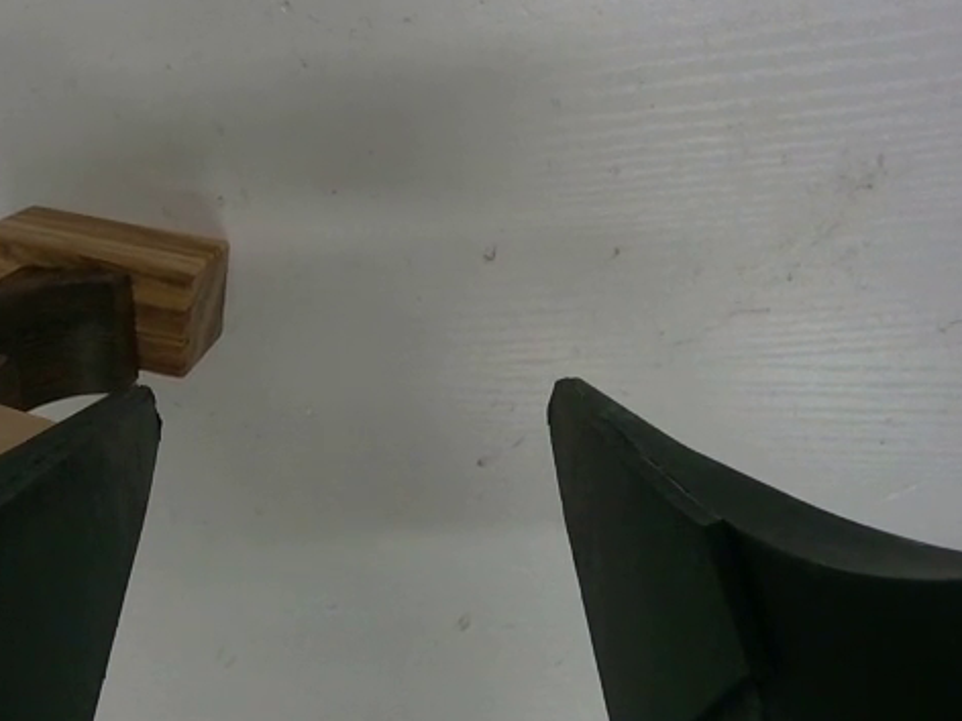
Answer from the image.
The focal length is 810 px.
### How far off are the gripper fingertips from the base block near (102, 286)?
3.1 inches, roughly.

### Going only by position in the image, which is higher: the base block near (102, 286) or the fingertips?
In the image, the base block near (102, 286) appears higher than the fingertips.

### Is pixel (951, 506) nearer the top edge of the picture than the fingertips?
No.

